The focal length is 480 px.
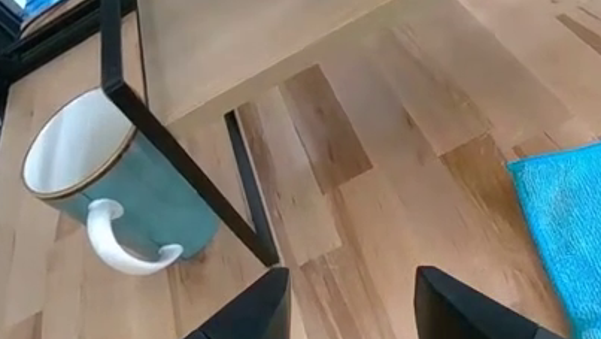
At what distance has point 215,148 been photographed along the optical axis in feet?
1.48

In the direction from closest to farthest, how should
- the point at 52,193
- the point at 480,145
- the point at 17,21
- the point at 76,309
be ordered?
the point at 52,193
the point at 480,145
the point at 76,309
the point at 17,21

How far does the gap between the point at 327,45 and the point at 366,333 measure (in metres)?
0.17

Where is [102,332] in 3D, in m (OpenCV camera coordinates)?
(-0.156, 0.128, 0.374)

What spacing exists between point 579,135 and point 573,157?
0.03m

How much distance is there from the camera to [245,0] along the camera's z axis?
0.28 metres

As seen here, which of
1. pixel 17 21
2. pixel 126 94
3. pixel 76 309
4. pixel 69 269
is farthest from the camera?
pixel 17 21

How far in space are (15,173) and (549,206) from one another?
0.56 meters

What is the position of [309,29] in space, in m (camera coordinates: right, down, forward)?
(0.005, -0.068, 0.241)

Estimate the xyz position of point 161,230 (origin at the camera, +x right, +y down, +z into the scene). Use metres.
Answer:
(-0.099, 0.044, 0.348)

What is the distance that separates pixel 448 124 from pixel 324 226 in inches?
4.67

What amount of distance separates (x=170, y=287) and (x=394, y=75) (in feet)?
0.82

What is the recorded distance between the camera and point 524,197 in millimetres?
288

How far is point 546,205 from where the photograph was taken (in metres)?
0.28

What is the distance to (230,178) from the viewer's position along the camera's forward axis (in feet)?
1.38

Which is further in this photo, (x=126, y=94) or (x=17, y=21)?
(x=17, y=21)

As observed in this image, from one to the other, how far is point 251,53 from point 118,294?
9.72 inches

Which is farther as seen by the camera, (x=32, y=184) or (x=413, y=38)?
(x=413, y=38)

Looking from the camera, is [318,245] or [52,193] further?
[318,245]

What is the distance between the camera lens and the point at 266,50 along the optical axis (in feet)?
0.80

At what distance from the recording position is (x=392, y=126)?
1.245 ft

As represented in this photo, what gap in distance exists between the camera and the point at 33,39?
2.431 feet

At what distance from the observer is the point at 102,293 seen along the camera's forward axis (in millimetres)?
400
